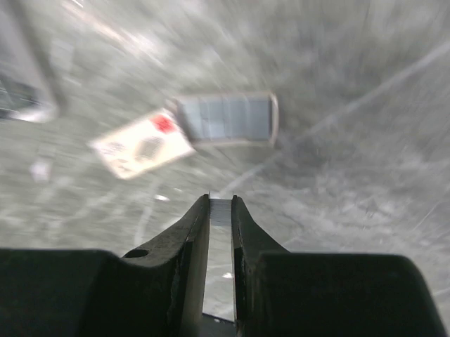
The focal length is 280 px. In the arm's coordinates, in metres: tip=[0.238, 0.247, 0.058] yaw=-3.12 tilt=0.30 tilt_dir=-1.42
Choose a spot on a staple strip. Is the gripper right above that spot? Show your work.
Staple strip: at (220, 212)
Spot straight below the gripper: (225, 158)
Error right in the picture ≈ 0.001 m
Error up in the picture ≈ -0.007 m
Picture right, in the arm's axes = (cos(yaw), sin(yaw)) = (cos(-3.12), sin(-3.12)) = (-1.000, -0.022)
Picture up, in the arm's axes = (-sin(yaw), cos(yaw)) = (0.022, -1.000)
Move = error right · picture right + error up · picture up = 0.001 · (-1.000, -0.022) + (-0.007) · (0.022, -1.000) = (-0.001, 0.007) m
Target = tip + move = (0.238, 0.247) + (-0.001, 0.007) = (0.237, 0.254) m
Distance to move = √((-0.001)² + 0.007²) = 0.007 m
Lined up (within 0.02 m)? 0.007 < 0.02, so yes
